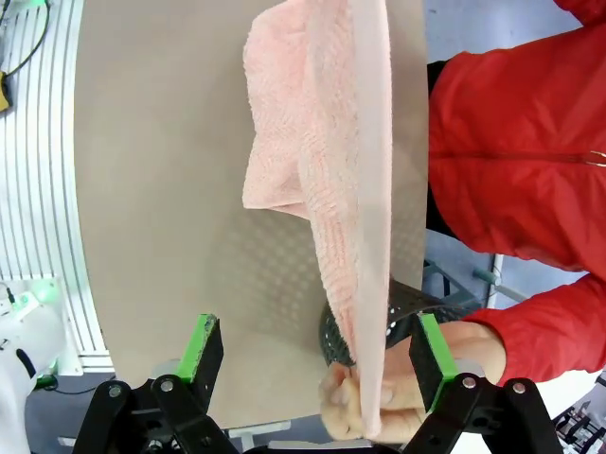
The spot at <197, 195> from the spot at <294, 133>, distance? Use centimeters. About 17.6 centimeters
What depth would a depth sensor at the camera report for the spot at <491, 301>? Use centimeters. About 191.1 centimeters
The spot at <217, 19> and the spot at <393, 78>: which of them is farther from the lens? The spot at <393, 78>
